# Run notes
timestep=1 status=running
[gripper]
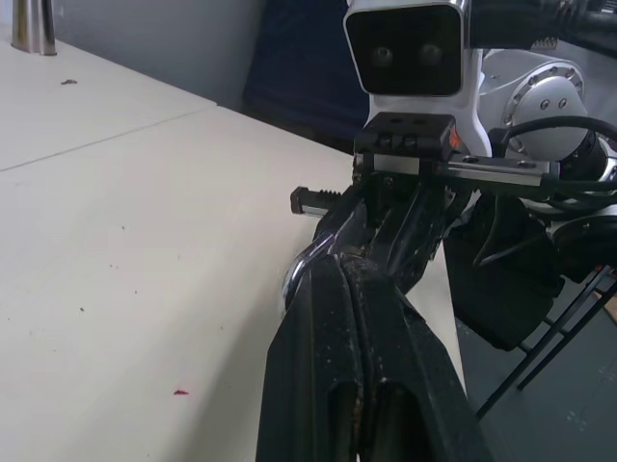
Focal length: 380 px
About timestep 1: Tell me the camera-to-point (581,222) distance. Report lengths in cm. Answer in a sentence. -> Point (581,222) lies at roughly 26.1 centimeters from the camera.
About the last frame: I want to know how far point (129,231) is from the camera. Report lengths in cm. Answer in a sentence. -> The camera is separated from point (129,231) by 28.5 centimeters.
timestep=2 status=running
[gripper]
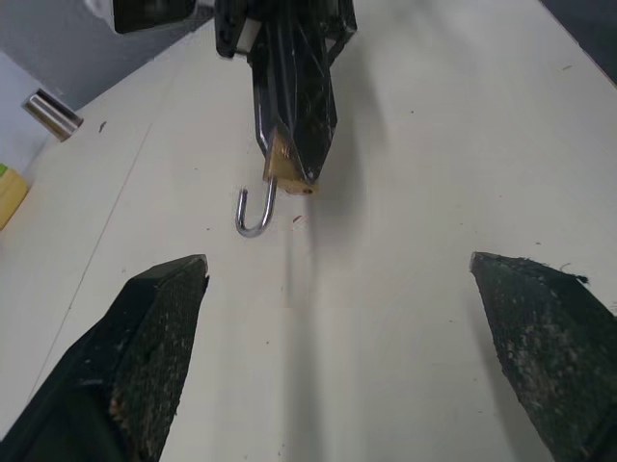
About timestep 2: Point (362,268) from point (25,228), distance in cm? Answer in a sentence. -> Between point (362,268) and point (25,228), the distance is 52.7 centimeters.
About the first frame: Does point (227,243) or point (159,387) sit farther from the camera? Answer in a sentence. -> Given point (227,243) and point (159,387), the farther one from the lens is point (227,243).
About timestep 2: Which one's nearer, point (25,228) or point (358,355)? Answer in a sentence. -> Of point (25,228) and point (358,355), nearest the camera position is point (358,355).
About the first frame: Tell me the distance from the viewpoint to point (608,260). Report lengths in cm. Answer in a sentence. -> The depth of point (608,260) is 26.4 centimeters.
